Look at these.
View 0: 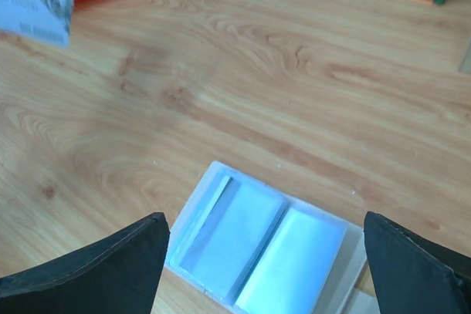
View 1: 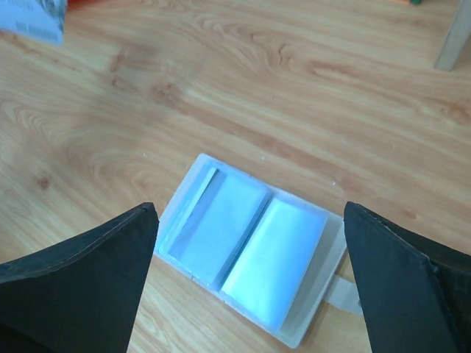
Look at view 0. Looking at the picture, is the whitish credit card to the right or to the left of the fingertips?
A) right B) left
B
